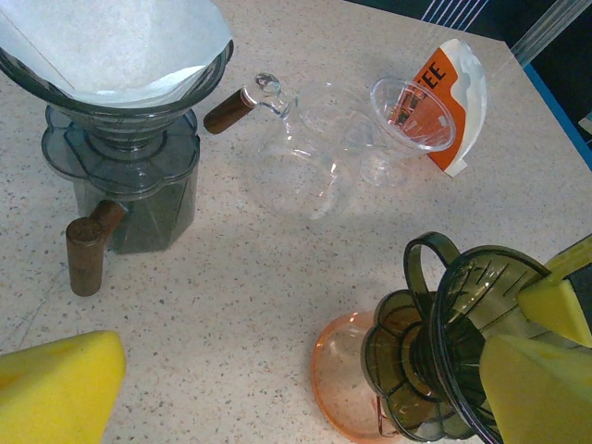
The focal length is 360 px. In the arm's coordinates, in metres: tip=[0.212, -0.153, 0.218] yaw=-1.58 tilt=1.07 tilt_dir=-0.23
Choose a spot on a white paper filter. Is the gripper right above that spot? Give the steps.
White paper filter: at (111, 46)
Where the gripper would land: (195, 408)
Error right in the image ≈ -0.094 m
Error up in the image ≈ 0.173 m
Image right, in the arm's axes = (cos(yaw), sin(yaw)) = (cos(-1.58), sin(-1.58)) = (-0.009, -1.000)
Image up, in the arm's axes = (-sin(yaw), cos(yaw)) = (1.000, -0.009)
Move = error right × image right + error up × image up = -0.094 × (-0.009, -1.000) + 0.173 × (1.000, -0.009) = (0.174, 0.092) m
Goal = tip + move = (0.212, -0.153) + (0.174, 0.092) = (0.386, -0.061) m
Length of the move = √(0.174² + 0.092²) = 0.197 m
Lined up (within 0.02 m)? 0.197 ≥ 0.02, so no
